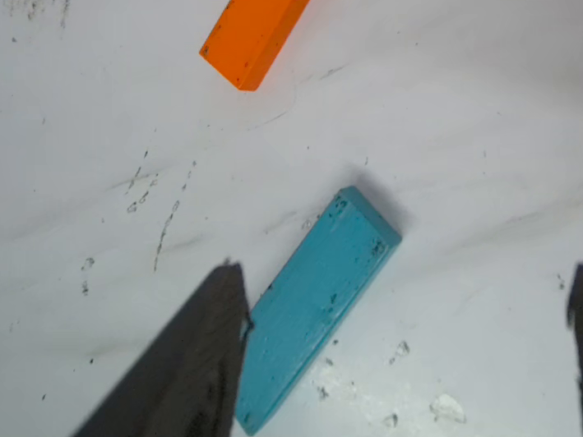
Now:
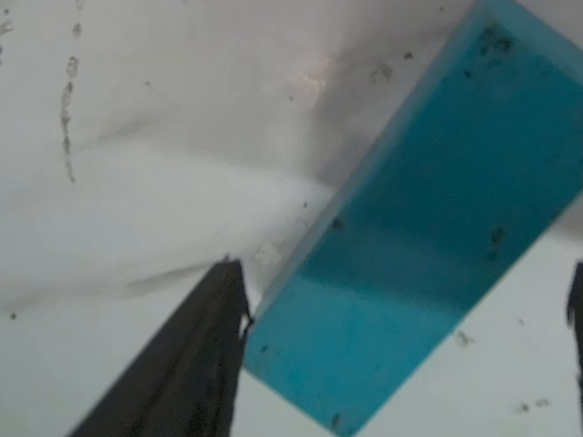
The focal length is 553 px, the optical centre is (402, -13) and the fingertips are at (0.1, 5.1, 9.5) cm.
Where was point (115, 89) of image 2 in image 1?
[191, 219]
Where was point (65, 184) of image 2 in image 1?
[150, 271]
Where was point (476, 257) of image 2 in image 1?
[324, 310]
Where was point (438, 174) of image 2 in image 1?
[311, 259]
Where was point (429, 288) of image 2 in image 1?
[304, 324]
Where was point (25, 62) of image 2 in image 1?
[155, 201]
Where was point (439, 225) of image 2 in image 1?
[308, 286]
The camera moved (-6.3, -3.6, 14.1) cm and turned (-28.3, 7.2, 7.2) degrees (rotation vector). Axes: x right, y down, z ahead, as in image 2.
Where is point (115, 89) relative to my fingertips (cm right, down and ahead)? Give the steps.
Same point in image 1: (191, 219)
Lens distortion: small, but non-square pixels can throw off triangulation
Estimated depth ~ 11.7 cm
Right of the camera ~ -6.1 cm
Down from the camera ~ 2.0 cm
From the fingertips = (right, down, depth) - fingertips = (-6.1, 2.0, 11.7) - (0.1, 5.1, 9.5) = (-6.2, -3.1, 2.2) cm
Would the fingertips close on that exact spot? no
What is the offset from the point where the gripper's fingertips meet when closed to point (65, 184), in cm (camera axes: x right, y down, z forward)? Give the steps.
Same point in image 1: (150, 271)
Lens distortion: small, but non-square pixels can throw off triangulation
Estimated depth ~ 12.6 cm
Right of the camera ~ -7.7 cm
Down from the camera ~ 4.2 cm
From the fingertips = (right, down, depth) - fingertips = (-7.7, 4.2, 12.6) - (0.1, 5.1, 9.5) = (-7.8, -0.9, 3.1) cm
Would the fingertips close on that exact spot? no
